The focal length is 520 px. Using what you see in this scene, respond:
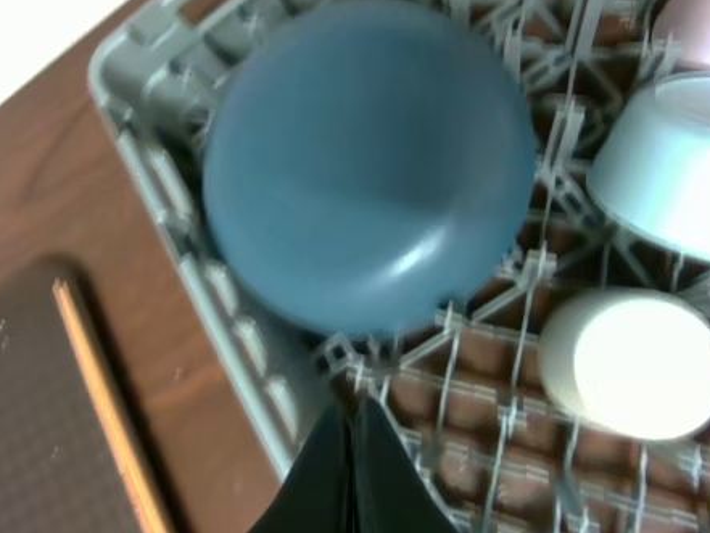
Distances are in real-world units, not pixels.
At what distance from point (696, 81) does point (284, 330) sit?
26.4 centimetres

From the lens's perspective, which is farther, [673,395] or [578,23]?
[578,23]

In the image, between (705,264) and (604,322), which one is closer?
(604,322)

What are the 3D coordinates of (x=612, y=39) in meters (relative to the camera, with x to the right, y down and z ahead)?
(0.167, -0.147, 0.337)

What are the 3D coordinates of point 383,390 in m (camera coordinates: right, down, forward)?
(0.018, 0.079, 0.337)

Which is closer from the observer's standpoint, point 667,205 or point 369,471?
point 369,471

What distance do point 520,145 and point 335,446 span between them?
8.67 inches

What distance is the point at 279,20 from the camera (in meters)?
0.38

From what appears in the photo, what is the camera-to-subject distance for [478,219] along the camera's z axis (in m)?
0.25

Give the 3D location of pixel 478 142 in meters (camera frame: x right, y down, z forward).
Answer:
(0.059, -0.059, 0.248)

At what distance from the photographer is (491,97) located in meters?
0.25

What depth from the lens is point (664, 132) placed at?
0.23 metres

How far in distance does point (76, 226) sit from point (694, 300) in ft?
1.51

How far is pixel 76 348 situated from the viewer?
16.35 inches

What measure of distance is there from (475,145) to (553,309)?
12.9 cm

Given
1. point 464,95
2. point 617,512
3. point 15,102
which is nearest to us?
point 464,95

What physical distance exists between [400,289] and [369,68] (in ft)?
0.37

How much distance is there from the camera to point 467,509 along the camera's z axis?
32.5cm

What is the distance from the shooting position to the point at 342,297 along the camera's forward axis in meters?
0.27

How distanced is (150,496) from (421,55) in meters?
0.35

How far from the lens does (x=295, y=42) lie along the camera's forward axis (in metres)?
0.28

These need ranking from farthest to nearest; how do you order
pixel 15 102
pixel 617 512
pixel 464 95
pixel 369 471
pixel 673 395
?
pixel 15 102 → pixel 617 512 → pixel 464 95 → pixel 673 395 → pixel 369 471

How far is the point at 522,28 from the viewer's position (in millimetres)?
345
